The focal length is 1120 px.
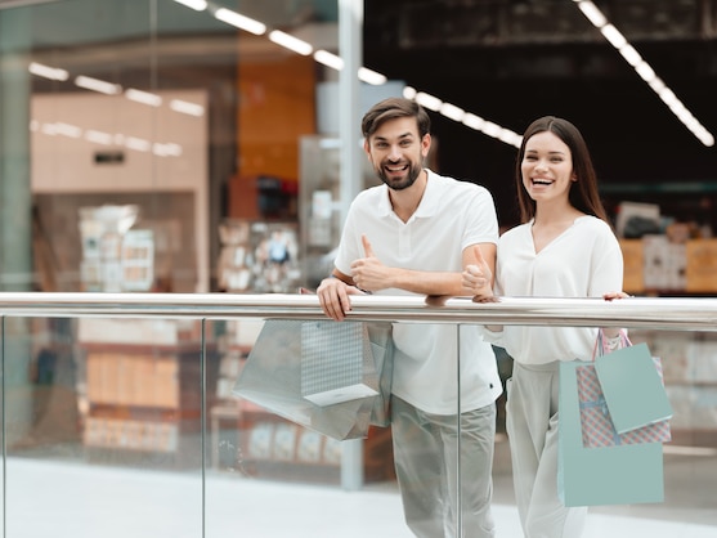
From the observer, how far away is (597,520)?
11.4ft

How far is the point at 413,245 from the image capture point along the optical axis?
3.58 metres

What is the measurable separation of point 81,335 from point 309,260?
183 centimetres

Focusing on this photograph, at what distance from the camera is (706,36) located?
6686 mm

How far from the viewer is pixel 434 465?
3.66 meters

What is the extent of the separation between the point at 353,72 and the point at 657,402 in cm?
434

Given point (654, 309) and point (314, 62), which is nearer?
point (654, 309)

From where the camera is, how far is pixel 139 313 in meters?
4.09

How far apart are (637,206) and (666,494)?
12.2 feet

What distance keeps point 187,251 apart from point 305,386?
4.10 metres

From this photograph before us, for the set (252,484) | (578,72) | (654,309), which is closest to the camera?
(654,309)

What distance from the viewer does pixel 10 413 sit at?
4778mm

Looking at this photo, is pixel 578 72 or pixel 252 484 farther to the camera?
pixel 578 72

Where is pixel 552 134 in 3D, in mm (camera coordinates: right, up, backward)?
(606, 419, -3474)

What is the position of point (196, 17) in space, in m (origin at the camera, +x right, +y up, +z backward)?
(-1.13, 1.75, -7.74)

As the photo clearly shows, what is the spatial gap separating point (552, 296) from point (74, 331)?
548 centimetres

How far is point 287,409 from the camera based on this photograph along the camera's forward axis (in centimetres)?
390

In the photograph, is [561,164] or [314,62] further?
[314,62]

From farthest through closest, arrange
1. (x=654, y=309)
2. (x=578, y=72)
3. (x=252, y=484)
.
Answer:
(x=578, y=72) → (x=252, y=484) → (x=654, y=309)

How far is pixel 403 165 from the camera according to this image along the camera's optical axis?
3.58 meters

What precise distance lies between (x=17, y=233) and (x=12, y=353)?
3722 mm

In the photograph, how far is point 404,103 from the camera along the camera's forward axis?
3.62m

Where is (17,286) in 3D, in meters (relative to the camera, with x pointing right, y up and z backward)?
(-2.59, -0.13, -8.48)
